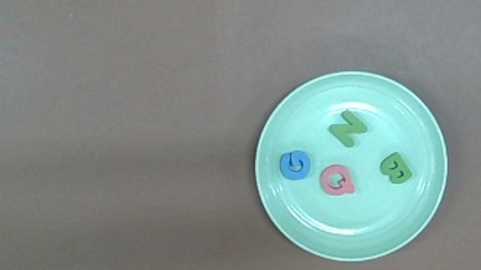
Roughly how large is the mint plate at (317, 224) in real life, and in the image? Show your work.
Actual size ≈ 20.1 cm
Opposite edges: (255, 166), (446, 166)
Apparent size = 446 − 255 = 191 px
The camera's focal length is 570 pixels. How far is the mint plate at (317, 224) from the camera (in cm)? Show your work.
Distance = focal length × actual size / apparent size = 570 × 20.1 / 191 = 60.0 cm
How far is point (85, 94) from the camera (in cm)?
60.5
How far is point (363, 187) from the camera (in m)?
0.607
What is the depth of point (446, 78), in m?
0.595
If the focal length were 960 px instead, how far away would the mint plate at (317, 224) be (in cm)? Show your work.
Distance = focal length × actual size / apparent size = 960 × 20.1 / 191 = 101.0 cm
